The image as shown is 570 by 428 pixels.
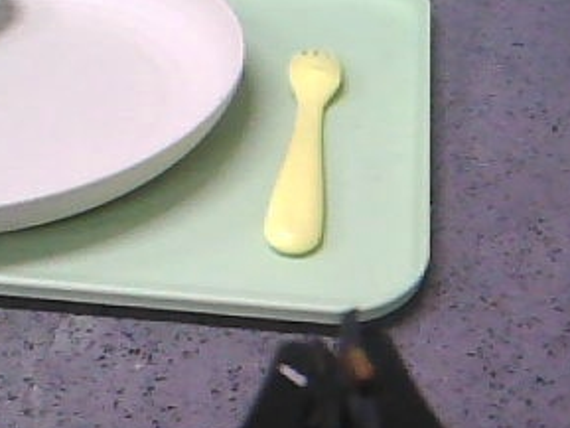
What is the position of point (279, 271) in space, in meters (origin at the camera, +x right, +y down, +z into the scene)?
(-0.002, 0.021, 0.363)

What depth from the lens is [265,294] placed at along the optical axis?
0.353 metres

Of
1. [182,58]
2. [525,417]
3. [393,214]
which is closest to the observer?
[525,417]

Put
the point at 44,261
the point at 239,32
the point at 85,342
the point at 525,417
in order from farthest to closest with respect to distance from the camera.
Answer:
1. the point at 239,32
2. the point at 44,261
3. the point at 85,342
4. the point at 525,417

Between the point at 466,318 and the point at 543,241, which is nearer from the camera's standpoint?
the point at 466,318

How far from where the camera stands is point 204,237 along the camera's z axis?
0.378m

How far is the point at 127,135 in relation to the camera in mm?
432

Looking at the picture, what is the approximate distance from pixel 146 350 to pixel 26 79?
0.609 ft

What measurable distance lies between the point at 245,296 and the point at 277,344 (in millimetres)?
19

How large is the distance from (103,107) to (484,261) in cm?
19.0

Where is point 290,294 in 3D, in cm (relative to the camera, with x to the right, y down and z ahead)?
(0.2, 2.9, 35.3)

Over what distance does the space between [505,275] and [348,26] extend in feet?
0.647

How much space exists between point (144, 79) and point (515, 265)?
202mm

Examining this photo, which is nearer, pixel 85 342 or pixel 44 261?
pixel 85 342

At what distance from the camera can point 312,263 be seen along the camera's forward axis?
0.367 meters

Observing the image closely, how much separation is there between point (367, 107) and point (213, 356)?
0.164 m

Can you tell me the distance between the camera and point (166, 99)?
454 millimetres

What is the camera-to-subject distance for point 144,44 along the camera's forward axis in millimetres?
492

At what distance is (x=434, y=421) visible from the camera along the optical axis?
0.094 meters

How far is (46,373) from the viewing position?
328 mm

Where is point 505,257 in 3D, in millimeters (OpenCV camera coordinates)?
(85, 17, 372)

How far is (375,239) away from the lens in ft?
1.234

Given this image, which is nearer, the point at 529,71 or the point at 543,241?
the point at 543,241
